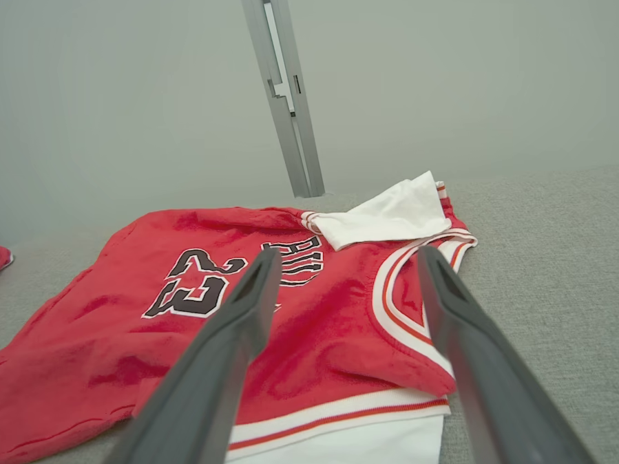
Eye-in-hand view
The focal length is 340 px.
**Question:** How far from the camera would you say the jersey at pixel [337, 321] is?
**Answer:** 245 mm

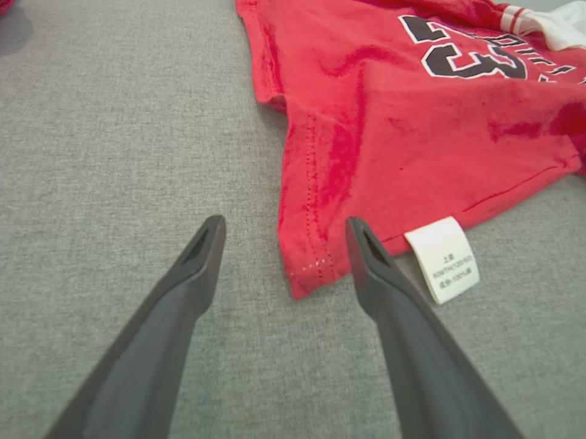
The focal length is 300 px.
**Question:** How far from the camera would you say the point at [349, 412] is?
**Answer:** 106 mm

